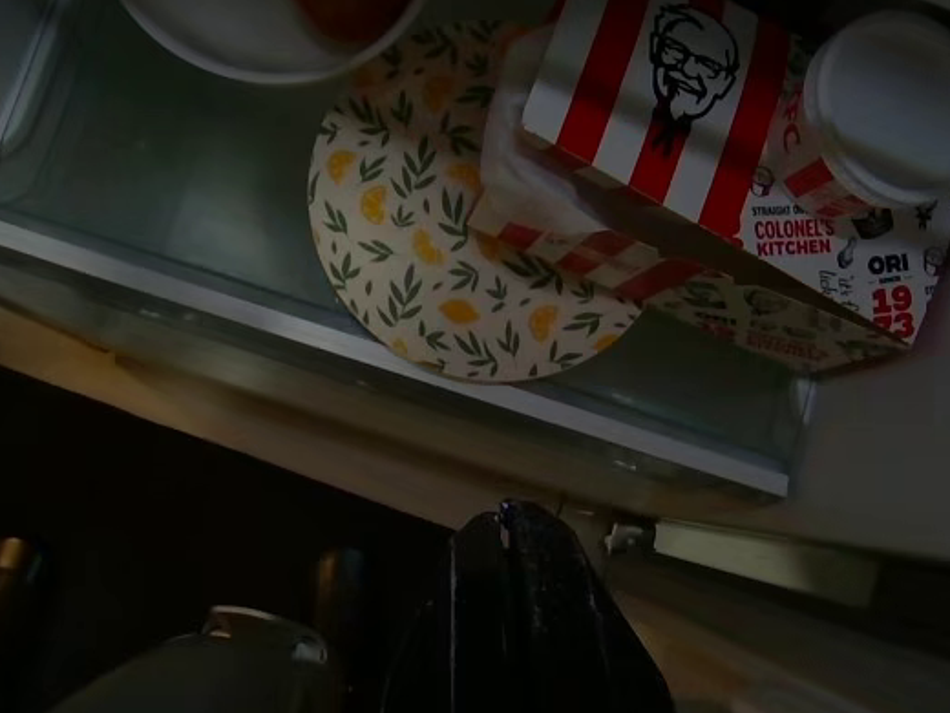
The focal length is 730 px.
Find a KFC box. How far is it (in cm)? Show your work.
Position in the image: (665, 85)
Edges: (537, 75), (936, 275)
Size in pixels = sqrt((936 - 537)**2 + (275 - 75)**2) = 446 px
True size ~ 15.6 cm
Depth = focal length * true size / size in pixels = 730 * 15.6 / 446 = 25.5 cm
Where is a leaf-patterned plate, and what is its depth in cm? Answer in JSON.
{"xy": [466, 306], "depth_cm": 31.2}
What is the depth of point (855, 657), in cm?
25.4
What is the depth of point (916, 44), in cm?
22.0
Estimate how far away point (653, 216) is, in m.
0.246
